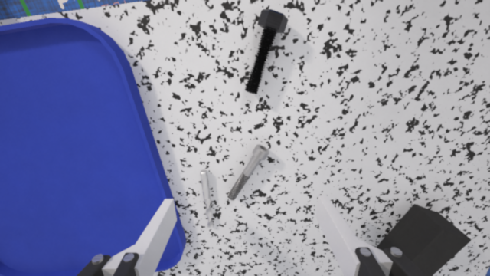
Operator: The bolt at <248, 170>: how far in front of the fingers, along the direction the hand points (millimeters)? Answer in JSON.
Robot: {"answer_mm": 26}
Operator: Estimate the distance from the camera to the tray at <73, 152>. Answer in millimeters. Answer in JSON.
Robot: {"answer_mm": 172}
Operator: Robot self-check: advance 77 millimetres in gripper direction; still short of pixel <266, 161>? Answer in JSON.
Robot: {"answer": false}
Operator: Before grasping the drill bit, does the gripper need to go left? Answer in JSON.
Robot: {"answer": true}
Operator: The bolt at <248, 170>: lateral and vertical shift needed to align the TCP (millimeters)? Answer in JSON. Use signs: + is right and up.
Robot: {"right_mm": 2, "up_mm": 17}
Operator: how far forward along the gripper's pointing direction is the drill bit relative to the finger tips
Answer in millimeters. Answer in JSON.
Robot: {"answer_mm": 32}
Operator: 70 millimetres forward along the gripper axis — would that still leave it short of pixel <486, 261>? Answer in JSON.
Robot: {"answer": false}
